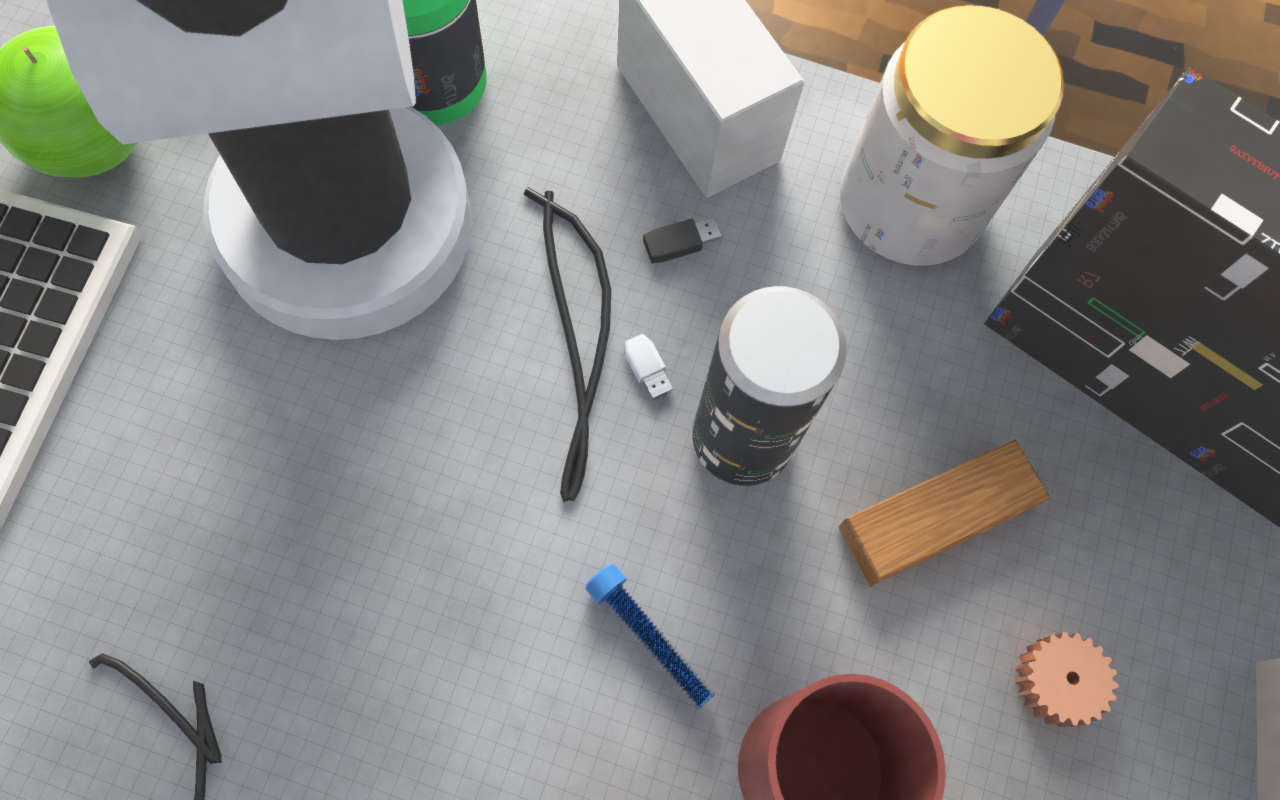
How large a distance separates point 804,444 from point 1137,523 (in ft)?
0.576

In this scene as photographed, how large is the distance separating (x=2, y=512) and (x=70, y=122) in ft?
0.646

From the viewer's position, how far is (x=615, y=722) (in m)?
0.533

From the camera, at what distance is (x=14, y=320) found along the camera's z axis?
56.9 centimetres

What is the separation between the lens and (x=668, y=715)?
0.535 metres

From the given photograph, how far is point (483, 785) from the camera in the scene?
1.709ft

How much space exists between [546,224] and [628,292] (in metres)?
0.059

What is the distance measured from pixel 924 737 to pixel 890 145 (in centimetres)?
27.4

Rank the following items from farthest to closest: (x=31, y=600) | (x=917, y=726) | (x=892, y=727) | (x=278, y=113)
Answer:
(x=31, y=600)
(x=892, y=727)
(x=917, y=726)
(x=278, y=113)

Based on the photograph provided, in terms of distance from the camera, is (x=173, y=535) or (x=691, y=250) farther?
(x=691, y=250)

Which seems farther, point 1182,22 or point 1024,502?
point 1182,22

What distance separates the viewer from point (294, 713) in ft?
1.732

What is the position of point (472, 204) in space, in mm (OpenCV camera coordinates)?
(-93, -109, 621)

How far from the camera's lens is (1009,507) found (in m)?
0.554

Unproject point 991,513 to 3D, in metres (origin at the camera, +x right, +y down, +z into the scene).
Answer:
(0.174, 0.056, 0.553)

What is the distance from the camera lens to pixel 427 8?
547 millimetres

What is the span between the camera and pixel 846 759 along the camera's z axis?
52.8 cm
